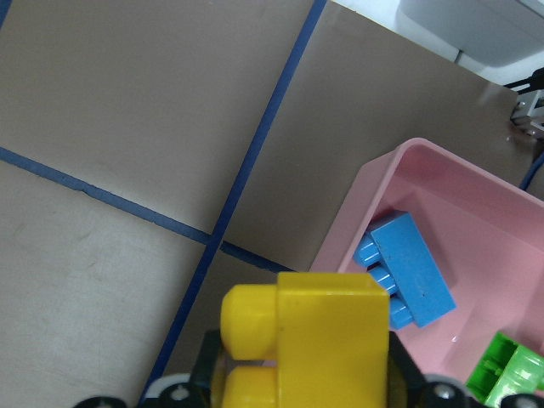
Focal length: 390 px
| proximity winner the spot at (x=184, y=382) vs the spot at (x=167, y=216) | the spot at (x=184, y=382) |
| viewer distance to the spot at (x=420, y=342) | 0.373 m |
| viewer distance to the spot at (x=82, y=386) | 0.354 m |
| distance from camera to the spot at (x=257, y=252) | 0.358 m |
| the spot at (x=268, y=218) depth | 0.357 m |
